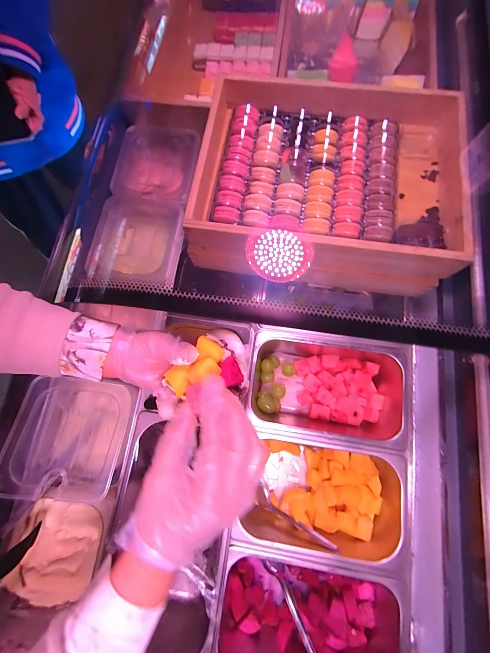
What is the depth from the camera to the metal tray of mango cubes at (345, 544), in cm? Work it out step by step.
Opposite edges: (251, 536), (394, 468)
Actual size across the line of sight: about 26.8 cm
Size in the image = sqrt((394 - 251)^2 + (536 - 468)^2) = 158 px
Focal length: about 260 px
Distance from the camera = focal length * actual size / size in the image = 260 * 26.8 / 158 = 44.1 cm
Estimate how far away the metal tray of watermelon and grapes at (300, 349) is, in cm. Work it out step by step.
Opposite edges: (251, 376), (404, 392)
Actual size across the line of sight: about 28.1 cm
Size in the image = sqrt((404 - 251)^2 + (392 - 376)^2) = 154 px
Distance from the camera = focal length * actual size / size in the image = 260 * 28.1 / 154 = 47.4 cm
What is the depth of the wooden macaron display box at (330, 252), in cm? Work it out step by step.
Opposite edges: (188, 195), (471, 195)
Actual size across the line of sight: about 47.6 cm
Size in the image = 471 - 188 = 283 px
Distance from the camera = focal length * actual size / size in the image = 260 * 47.6 / 283 = 43.7 cm
